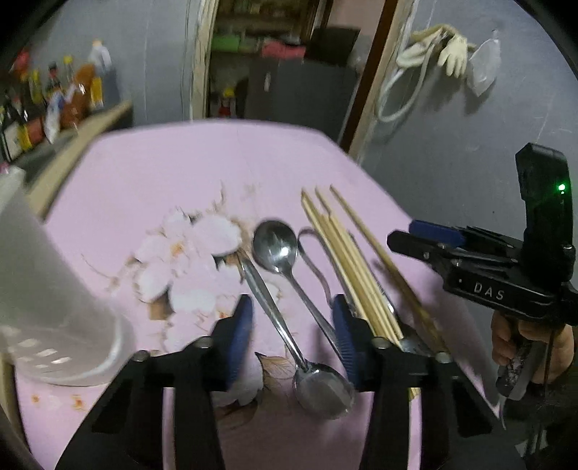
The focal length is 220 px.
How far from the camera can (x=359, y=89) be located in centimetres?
78.9

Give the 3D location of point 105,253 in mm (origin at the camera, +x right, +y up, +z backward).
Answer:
(-145, -8, -129)

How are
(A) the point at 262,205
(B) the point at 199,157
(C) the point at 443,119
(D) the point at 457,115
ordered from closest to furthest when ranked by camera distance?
(A) the point at 262,205 → (B) the point at 199,157 → (D) the point at 457,115 → (C) the point at 443,119

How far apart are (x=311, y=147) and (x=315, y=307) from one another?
25.7 centimetres

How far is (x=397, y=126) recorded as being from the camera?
2.616 feet

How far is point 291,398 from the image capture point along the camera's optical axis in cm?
10.2

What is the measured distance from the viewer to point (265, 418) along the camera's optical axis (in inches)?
3.57

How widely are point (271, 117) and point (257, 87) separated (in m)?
0.26

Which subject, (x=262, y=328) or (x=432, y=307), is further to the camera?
(x=432, y=307)

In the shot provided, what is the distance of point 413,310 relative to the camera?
150 millimetres

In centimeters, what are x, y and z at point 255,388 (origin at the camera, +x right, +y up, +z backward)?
(-1.9, -7.8, -10.1)

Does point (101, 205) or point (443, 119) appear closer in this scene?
point (101, 205)

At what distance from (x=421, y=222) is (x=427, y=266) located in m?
0.05

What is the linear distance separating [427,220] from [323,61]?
1.12m

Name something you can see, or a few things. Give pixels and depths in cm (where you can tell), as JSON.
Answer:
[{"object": "pink flowered desk", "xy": [151, 173], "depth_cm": 20.0}, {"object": "white perforated holder", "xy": [43, 289]}, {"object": "upturned spoon", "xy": [276, 249], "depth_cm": 15.4}, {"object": "curved handle", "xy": [321, 276], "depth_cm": 16.1}]

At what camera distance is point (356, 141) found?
0.91 meters

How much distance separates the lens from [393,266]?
172 millimetres

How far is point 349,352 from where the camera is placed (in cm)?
8.5
